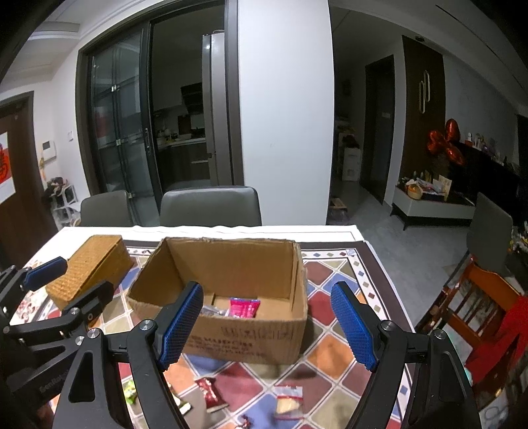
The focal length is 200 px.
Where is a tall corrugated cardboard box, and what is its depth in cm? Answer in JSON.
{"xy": [266, 270], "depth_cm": 35.0}
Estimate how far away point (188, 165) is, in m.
3.234
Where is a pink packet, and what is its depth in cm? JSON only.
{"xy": [244, 309], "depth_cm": 35.2}
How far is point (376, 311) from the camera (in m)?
0.346
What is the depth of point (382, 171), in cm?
248.1
